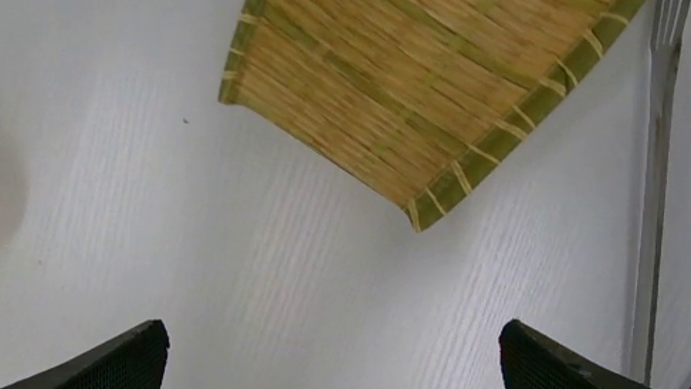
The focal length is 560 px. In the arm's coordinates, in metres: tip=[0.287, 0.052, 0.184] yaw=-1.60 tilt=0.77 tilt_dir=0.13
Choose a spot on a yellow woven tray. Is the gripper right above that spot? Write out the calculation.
Yellow woven tray: pixel (407, 39)
Spot straight below the gripper: (375, 255)
Gap right in the image ~ 0.016 m
Gap up in the image ~ 0.112 m
Image right, in the arm's axes = (cos(yaw), sin(yaw)) = (cos(-1.60), sin(-1.60)) = (-0.029, -1.000)
Image up, in the arm's axes = (-sin(yaw), cos(yaw)) = (1.000, -0.029)
Move = gap right * image right + gap up * image up = 0.016 * (-0.029, -1.000) + 0.112 * (1.000, -0.029) = (0.112, -0.019) m
New position = tip + move = (0.287, 0.052) + (0.112, -0.019) = (0.399, 0.033) m
Length of the move = sqrt(0.112**2 + (-0.019)**2) = 0.114 m
Lined up (within 0.02 m)? 0.114 >= 0.02, so no
